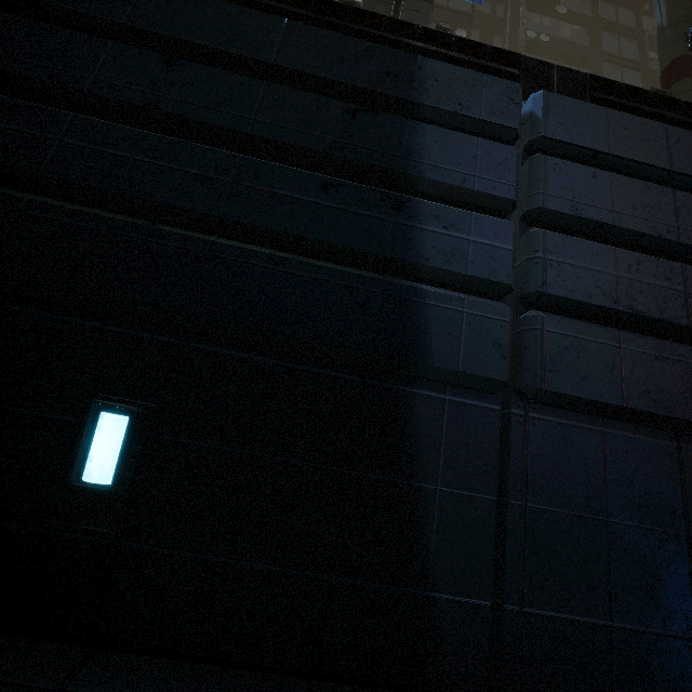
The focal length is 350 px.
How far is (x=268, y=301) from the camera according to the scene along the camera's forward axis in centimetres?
285

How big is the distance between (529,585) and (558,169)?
3943 millimetres

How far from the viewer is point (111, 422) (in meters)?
2.49

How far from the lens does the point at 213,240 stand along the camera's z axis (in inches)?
115

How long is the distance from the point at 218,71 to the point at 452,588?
16.7ft

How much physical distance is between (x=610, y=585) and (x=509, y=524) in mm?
925

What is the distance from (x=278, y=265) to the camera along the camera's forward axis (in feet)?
9.66

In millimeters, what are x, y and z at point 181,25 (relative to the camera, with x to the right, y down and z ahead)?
(-1685, -3276, 3535)

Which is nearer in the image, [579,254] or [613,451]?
[613,451]

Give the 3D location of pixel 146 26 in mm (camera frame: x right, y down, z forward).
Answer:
(-2002, -3207, 3473)

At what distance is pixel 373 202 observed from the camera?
3242 mm

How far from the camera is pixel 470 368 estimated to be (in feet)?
9.55

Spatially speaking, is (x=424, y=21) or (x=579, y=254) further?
(x=424, y=21)

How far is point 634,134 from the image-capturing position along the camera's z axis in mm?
3949

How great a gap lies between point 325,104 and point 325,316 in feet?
7.48

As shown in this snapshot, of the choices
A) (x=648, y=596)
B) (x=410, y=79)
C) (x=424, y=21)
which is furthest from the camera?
(x=424, y=21)

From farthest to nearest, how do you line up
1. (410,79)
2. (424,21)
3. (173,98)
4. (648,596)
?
(424,21)
(410,79)
(173,98)
(648,596)

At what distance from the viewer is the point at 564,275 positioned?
3.29m

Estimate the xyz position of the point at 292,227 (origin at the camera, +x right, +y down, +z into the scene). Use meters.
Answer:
(-0.47, -1.05, 3.06)

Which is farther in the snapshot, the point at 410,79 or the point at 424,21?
the point at 424,21

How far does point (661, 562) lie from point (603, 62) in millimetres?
30764

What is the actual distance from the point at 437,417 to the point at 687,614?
2.52 metres

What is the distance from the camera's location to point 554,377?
299 cm
